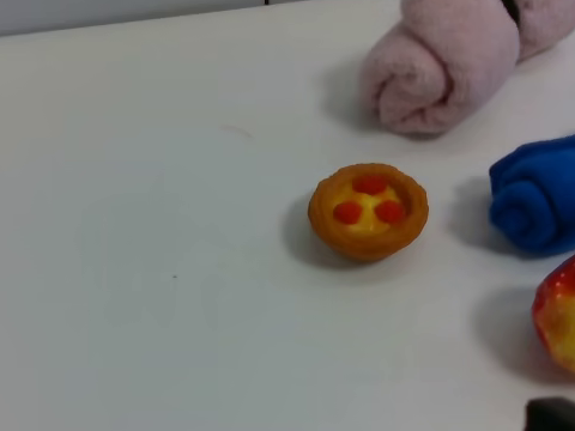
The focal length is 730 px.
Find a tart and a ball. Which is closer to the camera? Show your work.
Tart: pixel (369, 208), depth ≈ 45.8 cm
Ball: pixel (572, 314), depth ≈ 37.6 cm
Compare the depths: 37.6 < 45.8
Closer to the camera: ball
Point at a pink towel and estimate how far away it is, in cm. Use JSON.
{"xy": [459, 49], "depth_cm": 47.6}
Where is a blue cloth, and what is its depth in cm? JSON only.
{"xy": [549, 193], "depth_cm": 42.4}
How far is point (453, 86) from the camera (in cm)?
49.0
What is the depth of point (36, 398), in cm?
42.7
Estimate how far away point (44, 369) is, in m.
0.439
